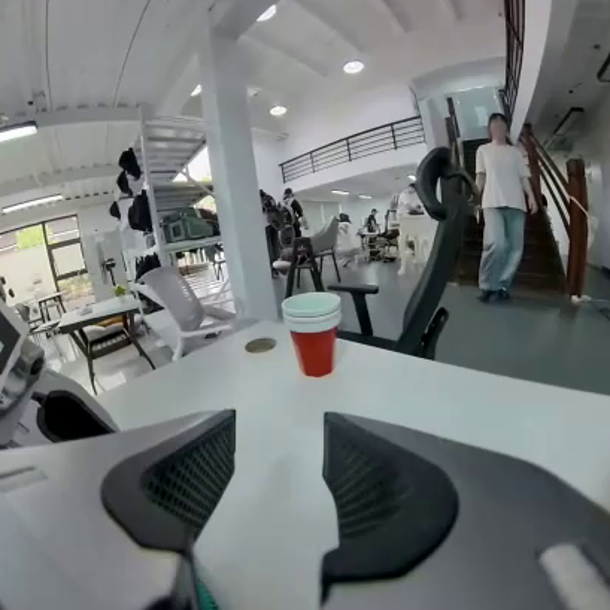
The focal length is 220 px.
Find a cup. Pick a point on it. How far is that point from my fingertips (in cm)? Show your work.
Where the fingertips would meet: at (262, 408), depth ≈ 10.7 cm
Cup: at (312, 315), depth ≈ 25.6 cm
Forward = object depth − fingertip depth = 25.6 − 10.7 = 14.9 cm
Right of the fingertips ≈ 4.8 cm
Down from the fingertips ≈ -3.9 cm
Straight-line distance = √(forward² + right² + down²) = √(14.9² + 4.8² + (-3.9)²) = 16.1 cm
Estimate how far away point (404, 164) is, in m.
3.998
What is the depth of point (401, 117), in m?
3.611
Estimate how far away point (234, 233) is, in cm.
140.3
